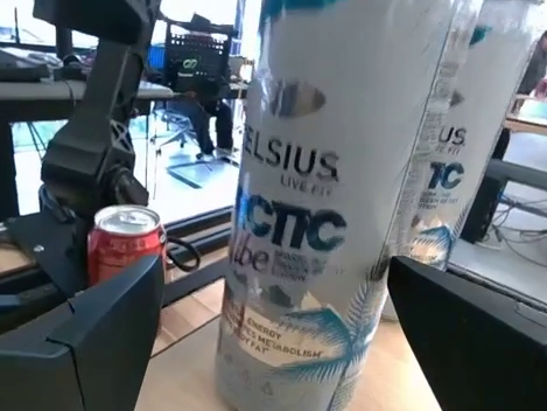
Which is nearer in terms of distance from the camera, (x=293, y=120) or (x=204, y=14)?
(x=293, y=120)

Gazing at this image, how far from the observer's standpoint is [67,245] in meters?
0.424

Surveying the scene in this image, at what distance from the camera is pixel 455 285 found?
8.6cm

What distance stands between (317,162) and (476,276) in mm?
532

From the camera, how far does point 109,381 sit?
7.1cm

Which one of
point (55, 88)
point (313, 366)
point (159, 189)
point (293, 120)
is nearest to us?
point (293, 120)

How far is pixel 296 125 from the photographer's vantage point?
3.83 inches

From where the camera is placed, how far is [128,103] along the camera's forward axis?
379 mm

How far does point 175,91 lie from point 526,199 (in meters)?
2.796

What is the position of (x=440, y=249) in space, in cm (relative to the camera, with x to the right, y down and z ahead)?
(8.1, 2.1, 18.9)

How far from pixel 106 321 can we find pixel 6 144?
722mm

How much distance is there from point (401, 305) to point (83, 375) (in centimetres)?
7.7

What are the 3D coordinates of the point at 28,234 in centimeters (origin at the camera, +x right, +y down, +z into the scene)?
(-30.0, 3.5, 44.2)

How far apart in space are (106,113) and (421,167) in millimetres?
334

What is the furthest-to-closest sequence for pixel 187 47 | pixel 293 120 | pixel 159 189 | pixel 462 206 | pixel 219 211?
pixel 159 189 > pixel 187 47 > pixel 219 211 > pixel 462 206 > pixel 293 120

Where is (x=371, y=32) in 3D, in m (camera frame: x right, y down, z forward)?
(0.022, -0.039, 0.086)

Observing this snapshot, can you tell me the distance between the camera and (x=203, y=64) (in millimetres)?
2171

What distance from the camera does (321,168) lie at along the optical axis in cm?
9.9

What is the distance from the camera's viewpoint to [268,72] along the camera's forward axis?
100 mm

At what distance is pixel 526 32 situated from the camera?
0.155 m

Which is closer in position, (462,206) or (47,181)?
(462,206)

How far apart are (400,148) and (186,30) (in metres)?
2.193

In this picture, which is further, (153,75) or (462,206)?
(153,75)
